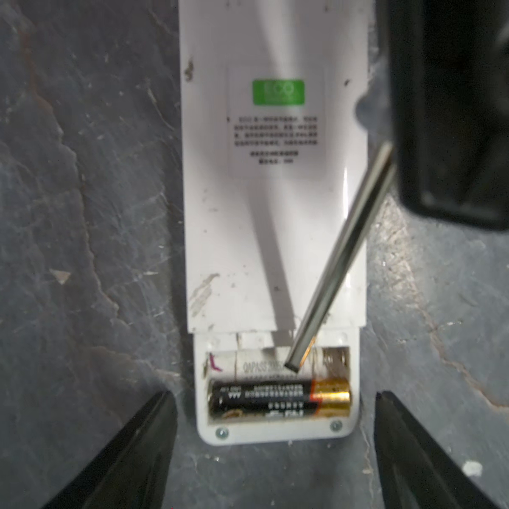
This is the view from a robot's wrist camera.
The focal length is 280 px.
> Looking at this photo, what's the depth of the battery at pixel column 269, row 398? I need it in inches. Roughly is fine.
3in
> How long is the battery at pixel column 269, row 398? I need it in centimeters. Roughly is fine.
4cm
